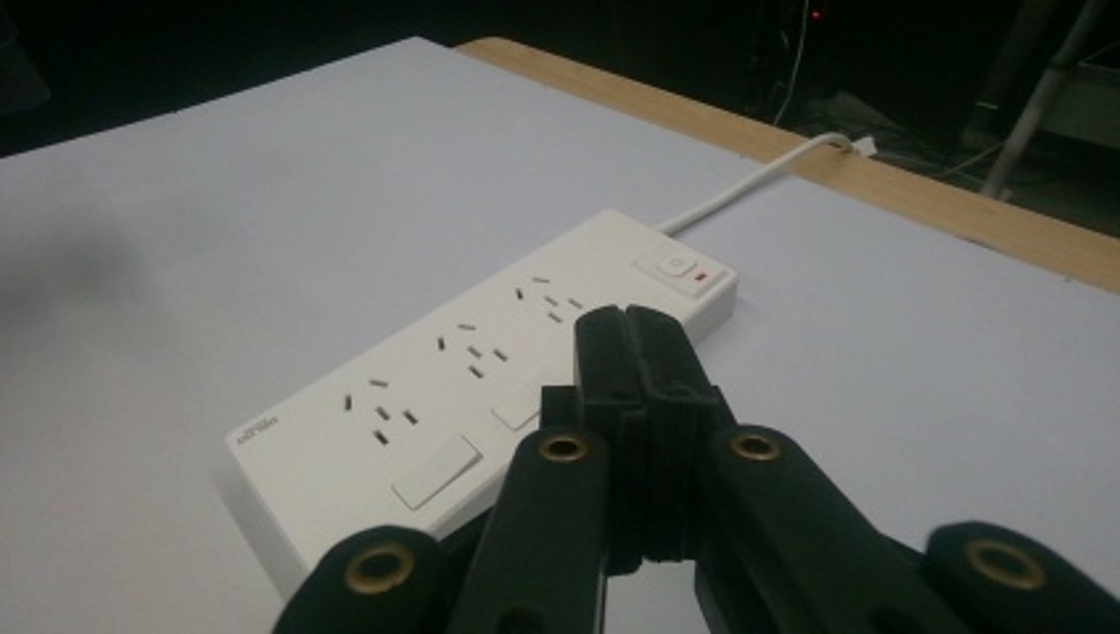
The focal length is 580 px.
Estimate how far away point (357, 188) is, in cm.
39.3
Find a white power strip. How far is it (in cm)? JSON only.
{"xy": [384, 450], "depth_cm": 20.9}
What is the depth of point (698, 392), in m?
0.080
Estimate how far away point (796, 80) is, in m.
1.916
